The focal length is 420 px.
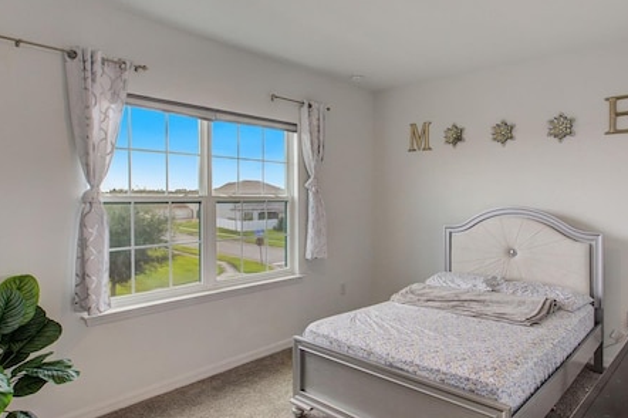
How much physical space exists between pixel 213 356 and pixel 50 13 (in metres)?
2.42

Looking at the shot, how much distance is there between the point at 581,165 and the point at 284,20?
2494mm

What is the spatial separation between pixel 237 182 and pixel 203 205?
357 mm

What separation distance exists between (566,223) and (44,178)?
3541 mm

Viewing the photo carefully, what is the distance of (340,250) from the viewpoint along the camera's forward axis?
13.8 feet

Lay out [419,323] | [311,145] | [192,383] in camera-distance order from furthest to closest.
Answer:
[311,145] > [192,383] > [419,323]

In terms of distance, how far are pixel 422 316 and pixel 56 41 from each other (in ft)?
8.95

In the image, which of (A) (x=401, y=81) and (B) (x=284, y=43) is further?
(A) (x=401, y=81)

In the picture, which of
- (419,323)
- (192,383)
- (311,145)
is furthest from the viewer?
(311,145)

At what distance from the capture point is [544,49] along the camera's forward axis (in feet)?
10.0

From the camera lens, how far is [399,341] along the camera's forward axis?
2273 mm

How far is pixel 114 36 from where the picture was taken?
8.84ft

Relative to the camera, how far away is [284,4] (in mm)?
2511

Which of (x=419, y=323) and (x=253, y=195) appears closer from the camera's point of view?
(x=419, y=323)

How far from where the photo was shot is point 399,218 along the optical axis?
4.32 metres

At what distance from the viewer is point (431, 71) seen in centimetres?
375

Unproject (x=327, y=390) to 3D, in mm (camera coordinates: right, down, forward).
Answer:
(89, 1043, 2447)

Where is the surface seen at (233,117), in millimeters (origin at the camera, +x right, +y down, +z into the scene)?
(-605, -712, 3307)

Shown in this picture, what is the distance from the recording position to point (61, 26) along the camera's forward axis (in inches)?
98.9

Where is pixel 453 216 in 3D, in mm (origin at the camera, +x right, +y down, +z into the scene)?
(1349, 74, 3885)

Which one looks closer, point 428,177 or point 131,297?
point 131,297

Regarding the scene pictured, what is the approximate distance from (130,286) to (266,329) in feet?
3.76

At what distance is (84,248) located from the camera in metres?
2.53
